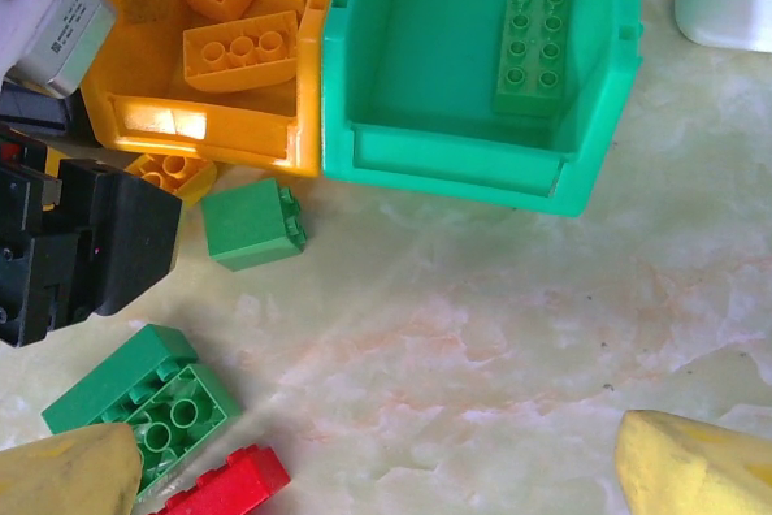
**Question:** Would shoving the orange lego at (239, 55) leftward bring it closer to the middle of the picture?
**Answer:** no

**Question:** Of the two upright gridlines in a rule-of-thirds overlay, which one, right or left, is closer to the orange lego at (239, 55)?
**Answer:** left

